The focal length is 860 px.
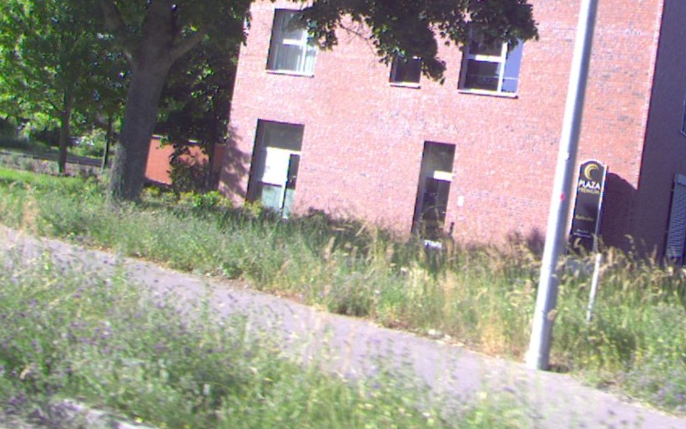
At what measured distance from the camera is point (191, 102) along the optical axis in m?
38.4

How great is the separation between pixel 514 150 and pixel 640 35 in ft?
16.2

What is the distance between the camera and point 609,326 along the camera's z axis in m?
7.52

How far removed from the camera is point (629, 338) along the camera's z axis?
24.4ft

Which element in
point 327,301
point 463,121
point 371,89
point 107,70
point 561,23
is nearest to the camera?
point 327,301

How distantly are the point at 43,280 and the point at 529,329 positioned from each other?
13.6 feet

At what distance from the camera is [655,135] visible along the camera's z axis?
23.9m

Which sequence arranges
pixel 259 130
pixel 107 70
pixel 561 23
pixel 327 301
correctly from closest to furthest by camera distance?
1. pixel 327 301
2. pixel 561 23
3. pixel 259 130
4. pixel 107 70

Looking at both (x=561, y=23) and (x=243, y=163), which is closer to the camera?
(x=561, y=23)

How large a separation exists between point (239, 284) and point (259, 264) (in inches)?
12.4

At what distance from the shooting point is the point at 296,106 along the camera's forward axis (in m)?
29.7

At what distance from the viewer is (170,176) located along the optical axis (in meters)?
42.2

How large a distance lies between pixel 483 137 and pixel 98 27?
1420 centimetres

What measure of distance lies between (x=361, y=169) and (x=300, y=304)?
62.6 feet

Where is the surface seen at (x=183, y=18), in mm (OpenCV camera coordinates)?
(-2192, -2659, 12651)

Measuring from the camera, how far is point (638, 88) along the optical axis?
23130mm

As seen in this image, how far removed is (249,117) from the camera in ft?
101

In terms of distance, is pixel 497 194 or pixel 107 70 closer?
pixel 497 194

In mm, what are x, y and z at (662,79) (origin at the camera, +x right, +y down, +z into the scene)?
(9232, -3764, 23717)

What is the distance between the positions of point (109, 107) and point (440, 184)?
14.5 metres

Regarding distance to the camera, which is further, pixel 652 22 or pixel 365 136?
pixel 365 136

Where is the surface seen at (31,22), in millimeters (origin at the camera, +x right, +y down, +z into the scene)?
(-10427, -6371, 31780)

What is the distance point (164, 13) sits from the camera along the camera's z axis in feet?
44.5
